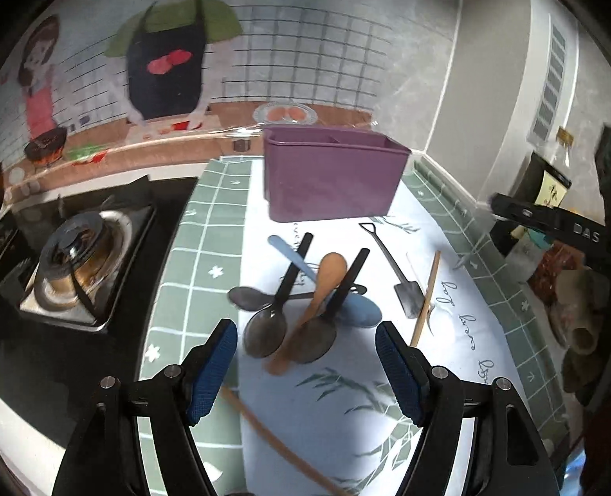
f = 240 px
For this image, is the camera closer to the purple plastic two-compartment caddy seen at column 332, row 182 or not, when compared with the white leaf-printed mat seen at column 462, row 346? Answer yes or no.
No
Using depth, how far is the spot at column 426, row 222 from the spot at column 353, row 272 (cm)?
It's about 18.9 cm.
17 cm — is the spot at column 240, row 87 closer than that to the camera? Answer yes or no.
No
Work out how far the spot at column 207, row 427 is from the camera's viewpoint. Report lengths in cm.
Approximately 12.8 cm.
